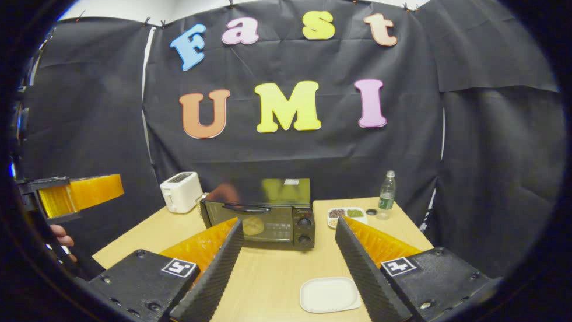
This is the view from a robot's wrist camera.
In this image, the depth of point (151,63) is roughly 0.803 metres.
In this image, the depth of point (234,63) is roughly 0.908 metres.
In this image, the depth of point (353,234) is roughly 0.114 metres.
In this image, the depth of point (320,53) is roughly 0.883 metres.
In this image, the depth of point (311,51) is roughly 0.884 metres.
In this image, the depth of point (235,94) is roughly 0.949 metres.
The image puts point (287,143) at a depth of 1.000 metres.
